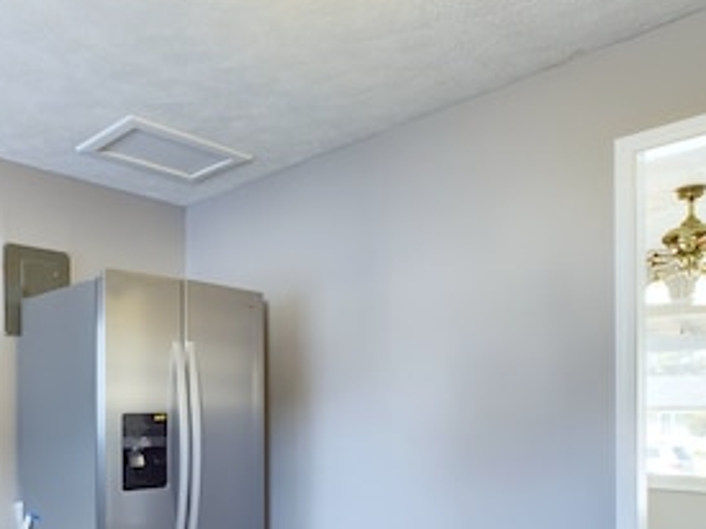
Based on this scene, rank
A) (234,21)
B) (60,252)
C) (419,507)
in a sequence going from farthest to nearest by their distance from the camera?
(60,252) > (419,507) > (234,21)

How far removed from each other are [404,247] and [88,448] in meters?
1.77

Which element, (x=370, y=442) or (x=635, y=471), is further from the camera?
(x=370, y=442)

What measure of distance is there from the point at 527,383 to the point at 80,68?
7.25 ft

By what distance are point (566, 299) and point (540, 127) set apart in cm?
72

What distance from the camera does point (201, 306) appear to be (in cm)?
306

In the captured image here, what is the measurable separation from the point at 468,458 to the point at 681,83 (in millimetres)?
1575

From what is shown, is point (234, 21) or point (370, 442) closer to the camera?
point (234, 21)

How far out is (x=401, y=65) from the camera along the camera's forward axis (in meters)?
2.82

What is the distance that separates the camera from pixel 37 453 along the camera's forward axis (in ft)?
9.42

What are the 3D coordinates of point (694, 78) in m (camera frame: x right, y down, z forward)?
(1.12, -0.58, 2.64)

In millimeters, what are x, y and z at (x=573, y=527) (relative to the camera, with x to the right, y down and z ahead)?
(835, 1043, 2514)

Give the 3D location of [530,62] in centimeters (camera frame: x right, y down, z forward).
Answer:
(64, -74, 290)

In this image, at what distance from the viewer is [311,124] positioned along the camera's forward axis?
3258mm

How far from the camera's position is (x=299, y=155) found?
361 cm

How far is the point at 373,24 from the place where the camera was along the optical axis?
2525 millimetres

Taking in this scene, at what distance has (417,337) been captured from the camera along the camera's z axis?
3086mm

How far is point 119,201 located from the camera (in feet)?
12.7

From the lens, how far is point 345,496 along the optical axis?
3.14m

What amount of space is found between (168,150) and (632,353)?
7.71 ft

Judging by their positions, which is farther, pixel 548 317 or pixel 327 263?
pixel 327 263

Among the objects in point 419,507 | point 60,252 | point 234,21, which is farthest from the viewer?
point 60,252

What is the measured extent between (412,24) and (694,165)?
2273 millimetres
